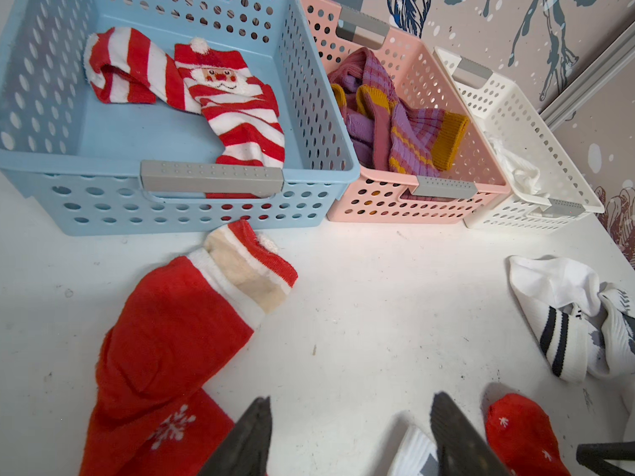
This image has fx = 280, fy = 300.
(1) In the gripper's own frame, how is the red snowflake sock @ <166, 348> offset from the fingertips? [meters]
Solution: 0.115 metres to the left, 0.047 metres down, 0.070 metres forward.
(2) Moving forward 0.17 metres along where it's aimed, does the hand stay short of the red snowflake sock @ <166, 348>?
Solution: Nope.
